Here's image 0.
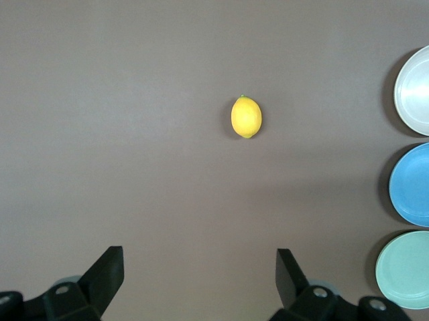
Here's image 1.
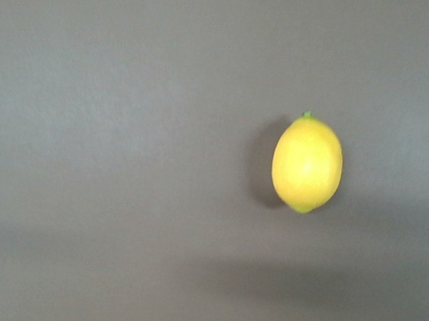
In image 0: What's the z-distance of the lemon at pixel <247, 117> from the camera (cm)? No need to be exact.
approx. 55 centimetres
